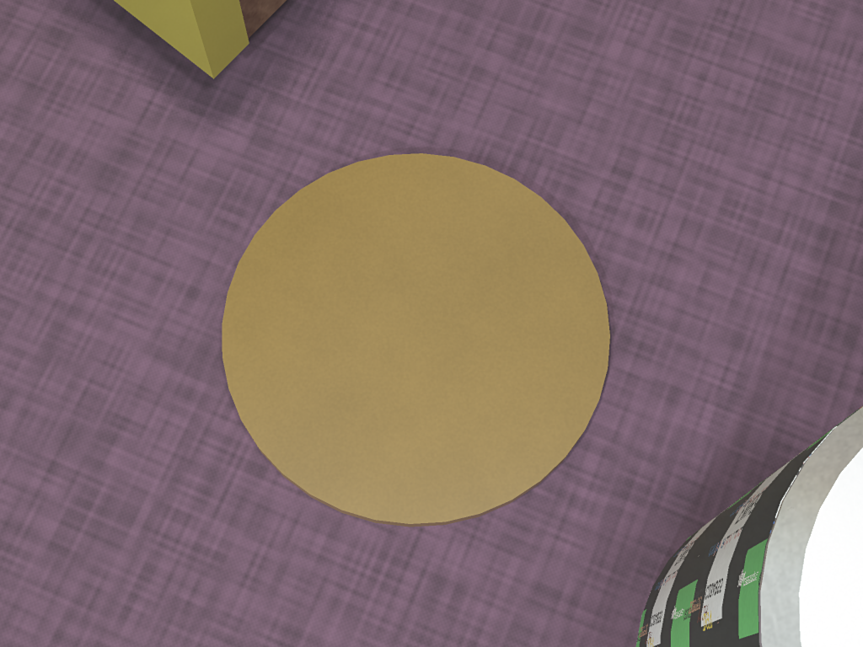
narrower than 5 inches, the coaster? Yes or no? yes
How far away does the coaster sit from the point where this was shot? Roughly is fine. 11 inches
